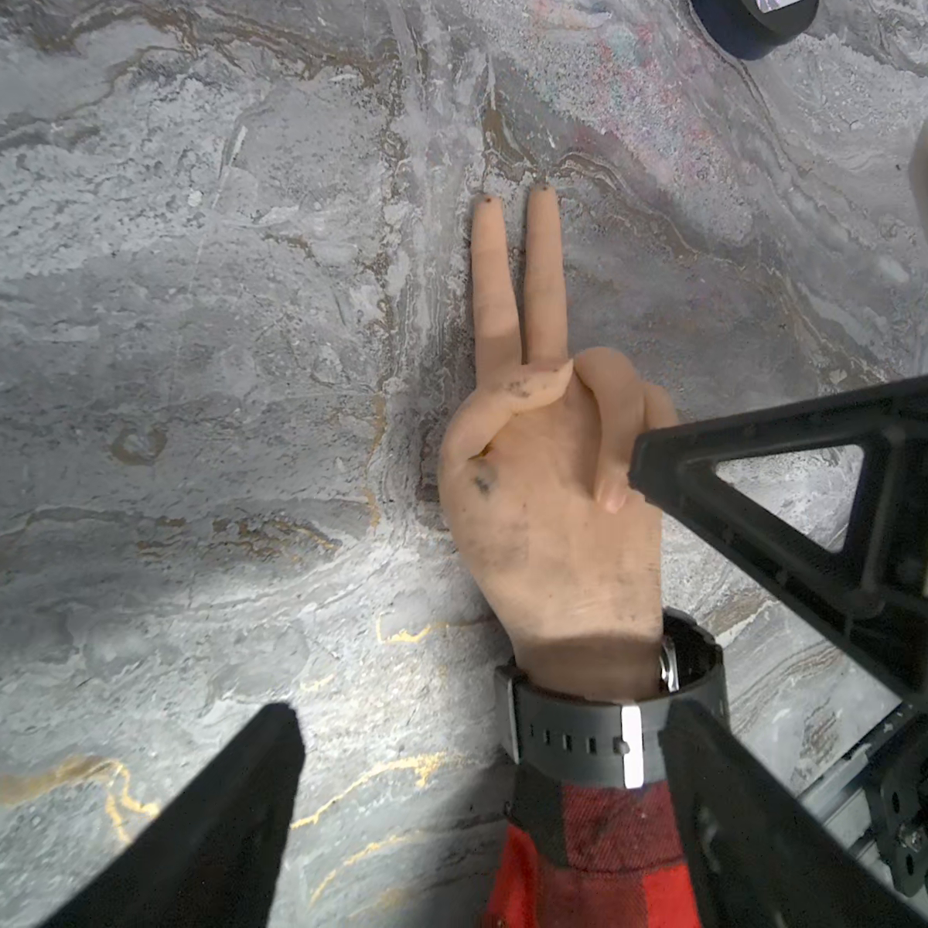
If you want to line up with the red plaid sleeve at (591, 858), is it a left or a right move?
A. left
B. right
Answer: B.
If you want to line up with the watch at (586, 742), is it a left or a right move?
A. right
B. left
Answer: A.
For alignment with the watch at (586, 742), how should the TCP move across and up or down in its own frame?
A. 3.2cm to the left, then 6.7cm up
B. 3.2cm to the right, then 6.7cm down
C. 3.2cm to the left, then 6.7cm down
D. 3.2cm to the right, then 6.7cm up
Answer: B.
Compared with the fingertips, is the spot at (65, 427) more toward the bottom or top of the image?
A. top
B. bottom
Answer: A.
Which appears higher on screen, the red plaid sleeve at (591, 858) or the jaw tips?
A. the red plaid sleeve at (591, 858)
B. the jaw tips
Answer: B.
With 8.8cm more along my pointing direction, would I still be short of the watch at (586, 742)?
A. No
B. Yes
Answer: A.
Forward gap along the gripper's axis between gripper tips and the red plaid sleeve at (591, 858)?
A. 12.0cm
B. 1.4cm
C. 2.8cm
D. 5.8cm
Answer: C.
